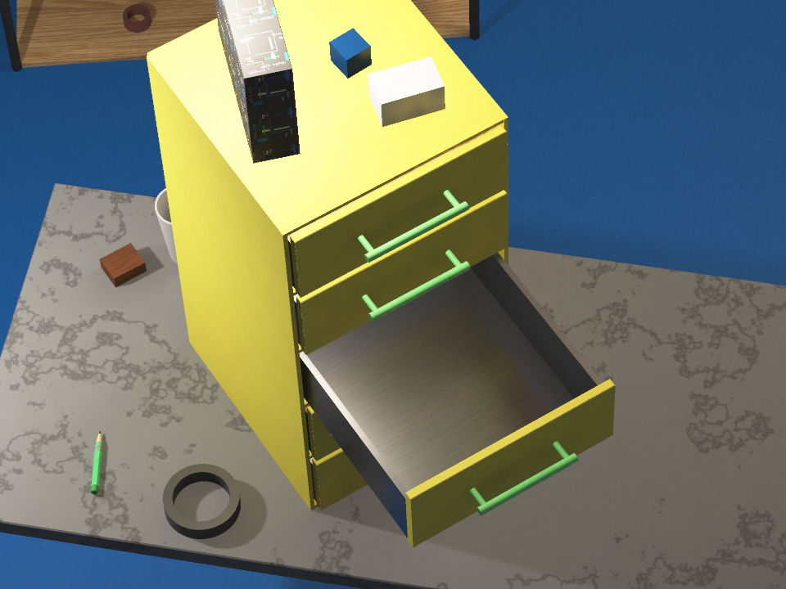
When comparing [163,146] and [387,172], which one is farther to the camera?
[163,146]

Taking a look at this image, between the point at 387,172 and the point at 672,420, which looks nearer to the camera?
the point at 387,172

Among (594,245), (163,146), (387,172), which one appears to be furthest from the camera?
(594,245)

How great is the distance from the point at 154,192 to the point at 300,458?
1236mm

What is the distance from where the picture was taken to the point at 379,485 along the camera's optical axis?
12.793 ft

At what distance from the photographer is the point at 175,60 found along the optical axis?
3.86 meters

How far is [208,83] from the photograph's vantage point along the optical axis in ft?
12.59

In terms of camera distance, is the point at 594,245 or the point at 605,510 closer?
the point at 605,510

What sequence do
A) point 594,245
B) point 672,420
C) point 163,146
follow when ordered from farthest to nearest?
point 594,245, point 672,420, point 163,146

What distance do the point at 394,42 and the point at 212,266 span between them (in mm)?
408

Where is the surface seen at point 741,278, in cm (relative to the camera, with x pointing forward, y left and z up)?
(514.5, -56.0, 2.6)

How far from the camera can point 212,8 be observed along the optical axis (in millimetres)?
5487

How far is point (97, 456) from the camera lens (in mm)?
4268

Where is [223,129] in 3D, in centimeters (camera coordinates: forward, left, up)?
(379.8, 20.1, 19.6)

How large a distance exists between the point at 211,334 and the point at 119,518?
272mm

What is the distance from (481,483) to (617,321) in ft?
1.90

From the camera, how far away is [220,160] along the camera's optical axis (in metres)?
3.79

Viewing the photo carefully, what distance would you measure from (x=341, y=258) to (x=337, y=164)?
0.370 ft

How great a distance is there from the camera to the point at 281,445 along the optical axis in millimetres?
4195

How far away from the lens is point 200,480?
4249mm

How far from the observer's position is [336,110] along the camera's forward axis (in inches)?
149.94

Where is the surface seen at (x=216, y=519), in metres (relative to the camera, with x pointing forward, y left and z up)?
(4.189, 0.231, -0.295)

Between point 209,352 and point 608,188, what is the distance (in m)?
1.15
